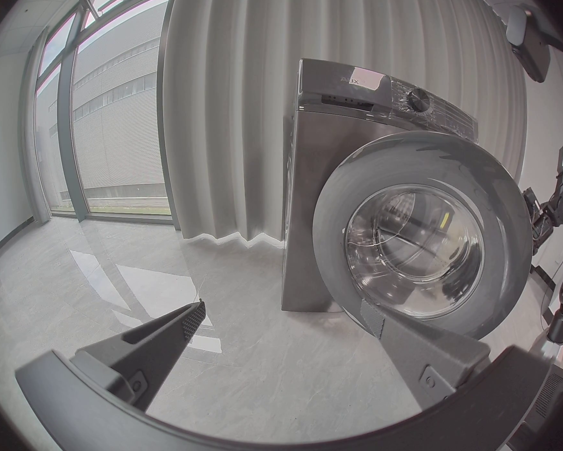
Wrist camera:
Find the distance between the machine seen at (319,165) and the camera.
about 37.7 centimetres
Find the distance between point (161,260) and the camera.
about 87.8 centimetres
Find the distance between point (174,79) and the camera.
about 61.0 centimetres
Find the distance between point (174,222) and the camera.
about 113.0 centimetres
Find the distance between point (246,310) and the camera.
about 67.4 centimetres
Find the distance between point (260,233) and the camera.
about 114.6 centimetres
